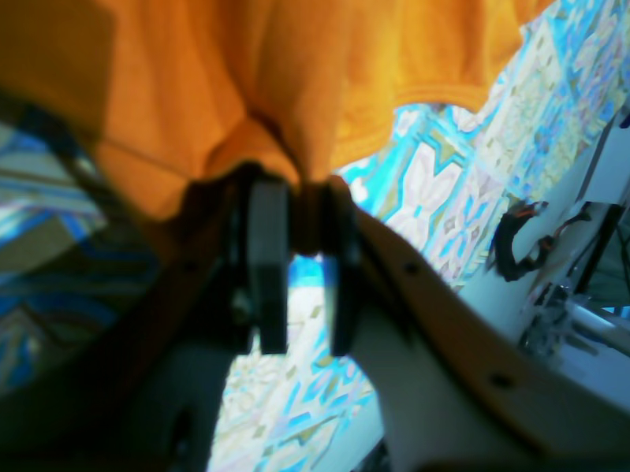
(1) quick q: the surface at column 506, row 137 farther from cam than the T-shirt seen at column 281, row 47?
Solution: Yes
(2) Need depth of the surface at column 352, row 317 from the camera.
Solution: Approximately 9 centimetres
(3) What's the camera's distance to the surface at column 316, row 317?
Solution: Approximately 20 centimetres
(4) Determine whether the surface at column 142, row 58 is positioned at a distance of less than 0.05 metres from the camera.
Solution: No
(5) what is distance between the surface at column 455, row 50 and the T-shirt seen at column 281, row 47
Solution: Approximately 9 centimetres
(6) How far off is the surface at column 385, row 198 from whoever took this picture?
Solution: Approximately 21 centimetres
